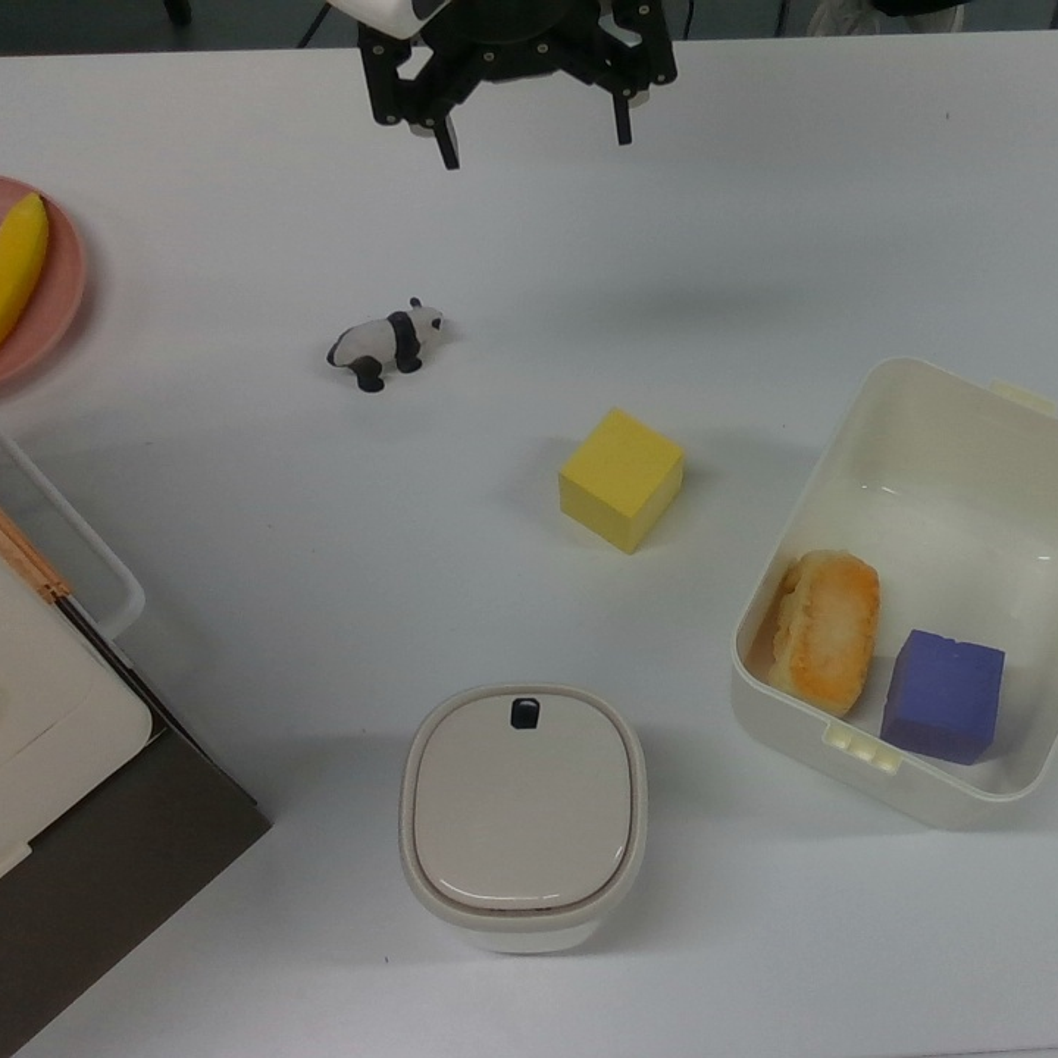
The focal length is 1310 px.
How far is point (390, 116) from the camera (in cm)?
65.3
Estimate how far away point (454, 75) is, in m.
0.63
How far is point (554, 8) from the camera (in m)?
0.58
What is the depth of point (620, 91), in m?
0.66
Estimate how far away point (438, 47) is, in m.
0.61
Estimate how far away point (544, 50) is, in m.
0.61
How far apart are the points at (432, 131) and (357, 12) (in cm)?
16.9
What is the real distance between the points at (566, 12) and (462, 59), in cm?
6.7
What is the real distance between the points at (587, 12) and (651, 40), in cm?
3.6
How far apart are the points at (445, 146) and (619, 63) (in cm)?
10.0
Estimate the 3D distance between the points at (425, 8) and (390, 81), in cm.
12.7
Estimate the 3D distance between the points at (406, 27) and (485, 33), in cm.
7.4
